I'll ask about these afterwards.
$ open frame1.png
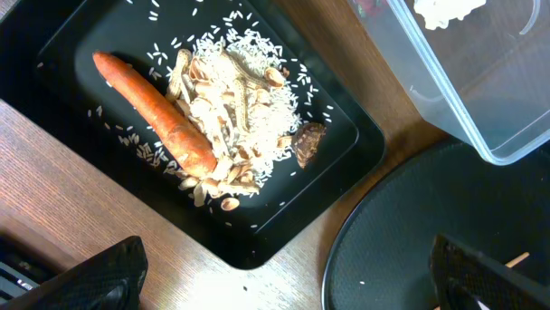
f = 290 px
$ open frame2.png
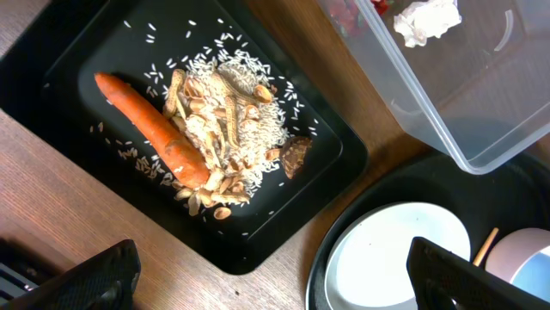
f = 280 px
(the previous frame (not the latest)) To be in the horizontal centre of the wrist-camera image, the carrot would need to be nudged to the right.
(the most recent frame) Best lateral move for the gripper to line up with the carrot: left.
